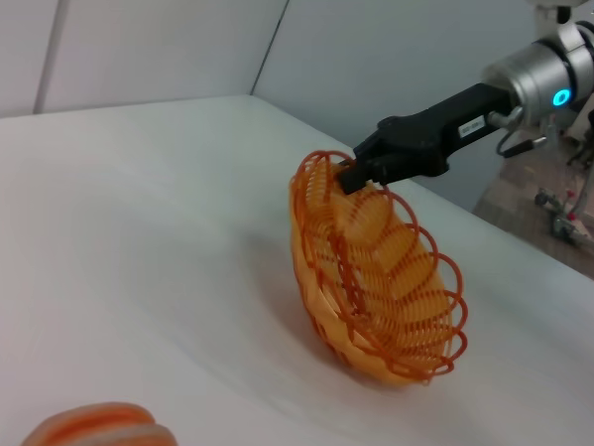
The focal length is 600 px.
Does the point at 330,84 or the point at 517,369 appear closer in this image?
the point at 517,369

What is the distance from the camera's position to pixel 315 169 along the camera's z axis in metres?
0.445

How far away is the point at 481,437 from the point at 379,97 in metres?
0.547

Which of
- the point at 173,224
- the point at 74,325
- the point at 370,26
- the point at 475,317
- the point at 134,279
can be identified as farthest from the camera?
the point at 370,26

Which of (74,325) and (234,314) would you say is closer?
(74,325)

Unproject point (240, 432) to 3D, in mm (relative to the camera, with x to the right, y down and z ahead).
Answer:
(-28, 103, 299)

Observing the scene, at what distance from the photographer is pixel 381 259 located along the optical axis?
0.452 metres

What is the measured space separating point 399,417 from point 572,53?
0.274 m

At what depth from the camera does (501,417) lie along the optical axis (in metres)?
0.406

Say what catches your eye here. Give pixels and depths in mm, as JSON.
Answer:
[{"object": "tilted basket", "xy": [381, 281], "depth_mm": 445}]

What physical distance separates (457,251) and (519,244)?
0.513 ft

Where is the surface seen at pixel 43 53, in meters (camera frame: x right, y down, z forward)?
(-0.206, -0.138, 0.494)

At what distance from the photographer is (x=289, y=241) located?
19.90 inches

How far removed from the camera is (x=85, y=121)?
55.0 cm

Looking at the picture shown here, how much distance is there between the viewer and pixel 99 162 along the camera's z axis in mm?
492

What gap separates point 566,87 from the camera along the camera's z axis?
1.402 feet

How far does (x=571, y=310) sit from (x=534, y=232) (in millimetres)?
2625

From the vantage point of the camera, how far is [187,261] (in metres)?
0.415
